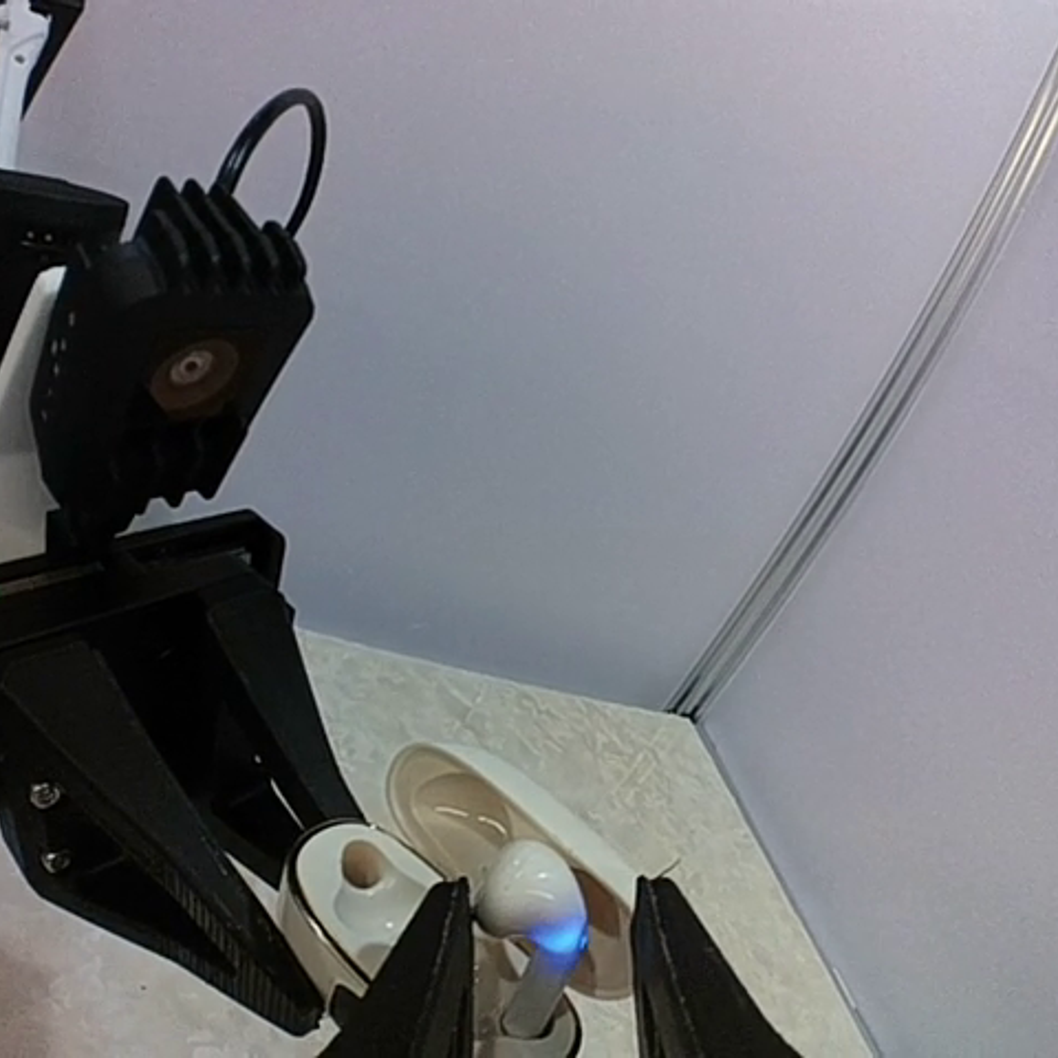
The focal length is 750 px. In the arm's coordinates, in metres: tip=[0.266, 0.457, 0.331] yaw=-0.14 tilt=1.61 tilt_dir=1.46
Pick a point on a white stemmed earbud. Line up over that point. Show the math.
White stemmed earbud: at (527, 898)
Going straight down, the gripper lands at: (551, 913)
Gap right in the image ≈ -0.006 m
Gap up in the image ≈ -0.003 m
Image right, in the arm's axes = (cos(yaw), sin(yaw)) = (cos(-0.14), sin(-0.14)) = (0.990, -0.140)
Image up, in the arm's axes = (-sin(yaw), cos(yaw)) = (0.140, 0.990)
Move = gap right × image right + gap up × image up = -0.006 × (0.990, -0.140) + (-0.003) × (0.140, 0.990) = (-0.006, -0.002) m
Target = tip + move = (0.266, 0.457) + (-0.006, -0.002) = (0.260, 0.455) m
Length of the move = √((-0.006)² + (-0.002)²) = 0.006 m
Lined up before moving (within 0.02 m)? 0.006 < 0.02, so yes
